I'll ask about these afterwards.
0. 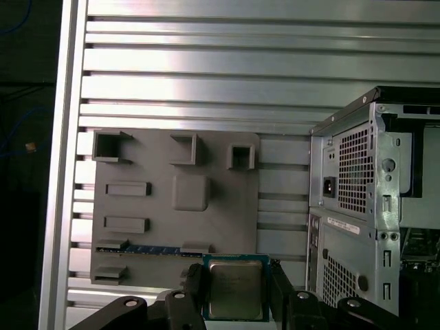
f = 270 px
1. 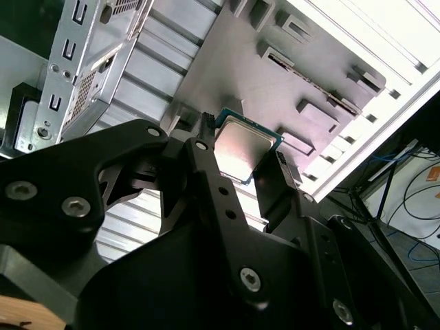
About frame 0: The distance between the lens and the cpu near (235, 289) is 0.147 m.
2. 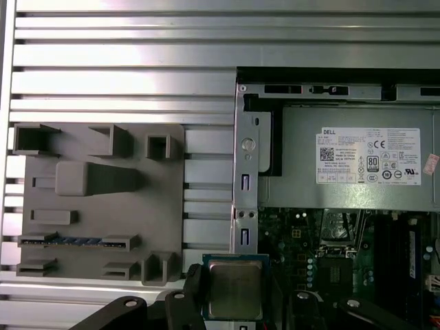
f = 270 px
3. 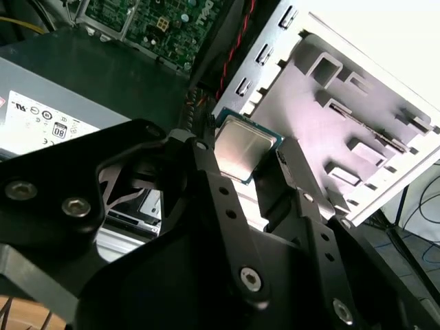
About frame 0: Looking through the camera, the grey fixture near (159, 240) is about 0.358 m away.
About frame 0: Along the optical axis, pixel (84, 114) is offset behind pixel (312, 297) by 0.274 m.
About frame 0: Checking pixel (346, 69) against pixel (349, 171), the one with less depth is pixel (349, 171).
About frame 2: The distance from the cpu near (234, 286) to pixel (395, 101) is 0.172 m.
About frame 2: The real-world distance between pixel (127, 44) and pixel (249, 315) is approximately 0.373 m.
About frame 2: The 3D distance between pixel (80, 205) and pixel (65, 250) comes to 0.064 m.
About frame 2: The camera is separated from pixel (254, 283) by 0.147 m.
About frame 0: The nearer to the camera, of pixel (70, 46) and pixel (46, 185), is pixel (70, 46).
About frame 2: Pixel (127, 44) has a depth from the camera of 0.378 m.
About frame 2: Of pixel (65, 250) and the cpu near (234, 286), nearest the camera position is the cpu near (234, 286).
